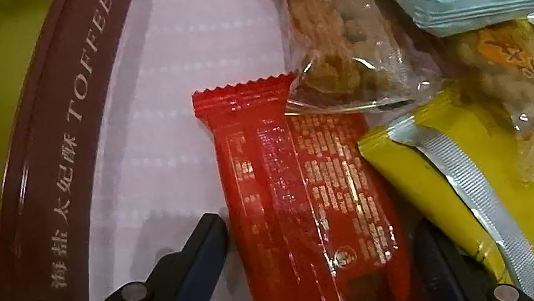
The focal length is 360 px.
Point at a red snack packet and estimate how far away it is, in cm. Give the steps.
Position in the image: (321, 243)
Endpoints: (238, 249), (392, 205)
Apparent size = √((392 − 238)² + (249 − 205)²) = 160 px
Actual size ≈ 5.1 cm
Depth = focal length × actual size / apparent size = 360 × 5.1 / 160 = 11.5 cm
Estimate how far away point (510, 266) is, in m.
0.09
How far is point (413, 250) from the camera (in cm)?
10.6
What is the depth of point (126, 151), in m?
0.13
